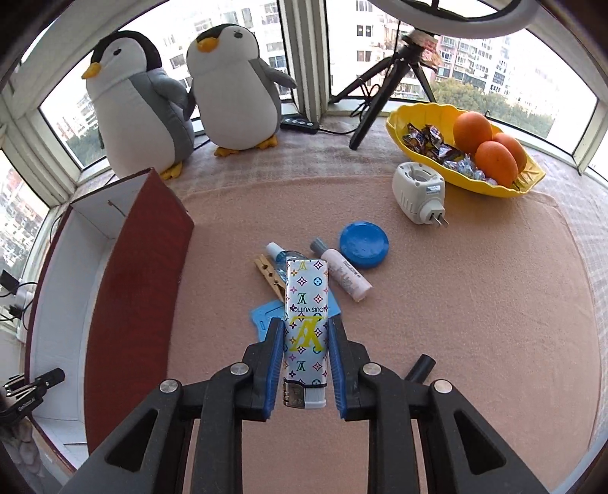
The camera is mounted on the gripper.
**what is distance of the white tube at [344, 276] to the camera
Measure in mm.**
Roughly 207 mm.

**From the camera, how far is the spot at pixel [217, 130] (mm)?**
Roughly 294 mm.

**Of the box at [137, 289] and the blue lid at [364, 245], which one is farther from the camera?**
The blue lid.

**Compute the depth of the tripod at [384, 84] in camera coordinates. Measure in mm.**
Roughly 241 mm.

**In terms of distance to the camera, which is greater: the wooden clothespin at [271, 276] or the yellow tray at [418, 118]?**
The yellow tray.

